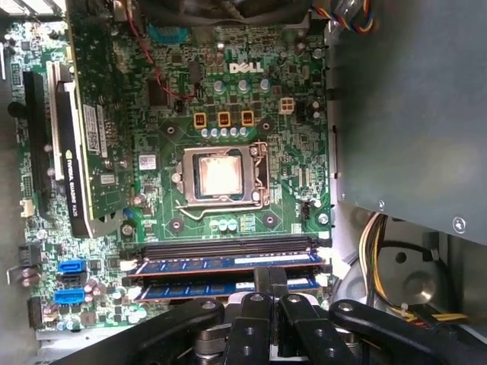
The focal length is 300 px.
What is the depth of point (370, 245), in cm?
24.5
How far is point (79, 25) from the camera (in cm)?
16.7
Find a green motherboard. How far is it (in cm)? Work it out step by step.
Location: (207, 152)
Edge pixels: (20, 170), (327, 149)
Apparent span = sqrt((327 - 20)**2 + (170 - 149)**2) = 308 px
Actual span ~ 24.3 cm
Depth = focal length * actual span / apparent span = 300 * 24.3 / 308 = 23.7 cm
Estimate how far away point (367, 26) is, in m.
0.18
